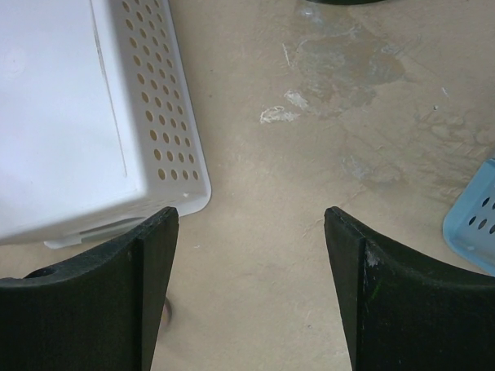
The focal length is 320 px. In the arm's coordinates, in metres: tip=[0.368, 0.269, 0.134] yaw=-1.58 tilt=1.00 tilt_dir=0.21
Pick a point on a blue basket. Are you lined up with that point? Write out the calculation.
Blue basket: at (477, 222)
Spot straight below the gripper: (298, 208)
Gap right in the image ≈ 0.120 m
Gap up in the image ≈ -0.009 m
Image right, in the arm's axes = (cos(yaw), sin(yaw)) = (cos(-1.58), sin(-1.58)) = (-0.009, -1.000)
Image up, in the arm's axes = (-sin(yaw), cos(yaw)) = (1.000, -0.009)
Move = gap right × image right + gap up × image up = 0.120 × (-0.009, -1.000) + (-0.009) × (1.000, -0.009) = (-0.010, -0.120) m
Target = tip + move = (0.368, 0.269) + (-0.010, -0.120) = (0.358, 0.149) m
Distance to move = √((-0.010)² + (-0.120)²) = 0.120 m
Lined up (within 0.02 m)? 0.120 ≥ 0.02, so no
